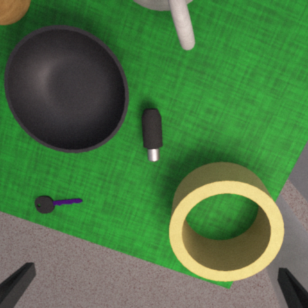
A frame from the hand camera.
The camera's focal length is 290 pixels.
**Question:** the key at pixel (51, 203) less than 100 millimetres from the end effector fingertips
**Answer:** no

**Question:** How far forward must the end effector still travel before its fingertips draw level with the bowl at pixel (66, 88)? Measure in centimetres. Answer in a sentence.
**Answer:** The axial distance from the jaws to the bowl at pixel (66, 88) is 17.5 centimetres.

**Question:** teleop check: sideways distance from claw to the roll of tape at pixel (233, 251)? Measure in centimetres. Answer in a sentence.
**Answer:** Centering the tool tip on the roll of tape at pixel (233, 251) calls for a sideways translation of 5.7 centimetres to the right.

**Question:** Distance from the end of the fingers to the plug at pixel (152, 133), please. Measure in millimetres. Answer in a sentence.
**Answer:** Right now, the plug at pixel (152, 133) is 162 millimetres from the gripper tips.

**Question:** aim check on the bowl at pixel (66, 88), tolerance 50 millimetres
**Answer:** no

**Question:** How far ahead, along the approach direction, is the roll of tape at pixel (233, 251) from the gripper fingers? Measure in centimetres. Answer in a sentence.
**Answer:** In the gripper's forward direction, the gap from the tips to the roll of tape at pixel (233, 251) measures 15.5 centimetres.

